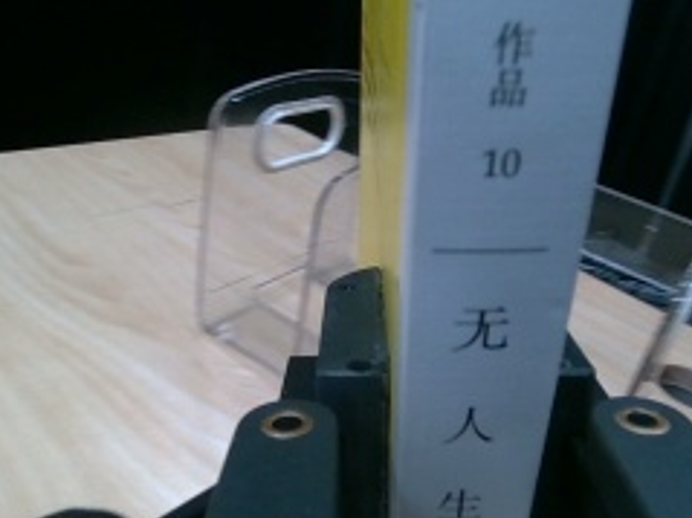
Does the spot at (456, 270) appear closer to the camera than the spot at (143, 441) in this picture? Write 1 for yes and 0 for no.
=> 1
Does the spot at (160, 270) appear closer to the camera than the spot at (577, 418) in this picture? Write 1 for yes and 0 for no.
=> 0
Does the spot at (398, 473) appear closer to the camera than the spot at (282, 285) in this picture? Write 1 for yes and 0 for no.
=> 1
Give me the range from the camera to the spot at (7, 441).
=> 11.6 in.
The spot at (398, 473) to the spot at (282, 285), how far?
=> 14.7 in.
Give an estimate of the distance between the spot at (143, 441) and the spot at (456, 270).
=> 11.1 in.
